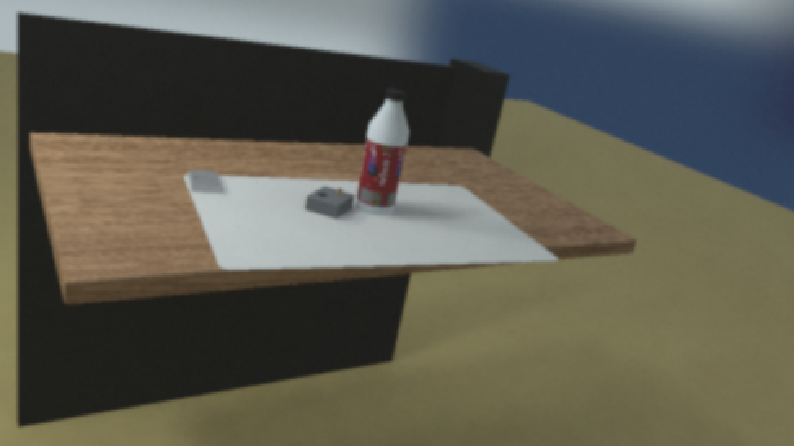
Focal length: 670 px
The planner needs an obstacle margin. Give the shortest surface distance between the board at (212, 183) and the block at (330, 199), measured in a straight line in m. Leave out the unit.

0.127

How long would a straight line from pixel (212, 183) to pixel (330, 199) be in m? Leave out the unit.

0.183

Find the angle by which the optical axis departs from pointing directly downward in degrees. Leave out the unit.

69

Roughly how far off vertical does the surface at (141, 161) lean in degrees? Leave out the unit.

90

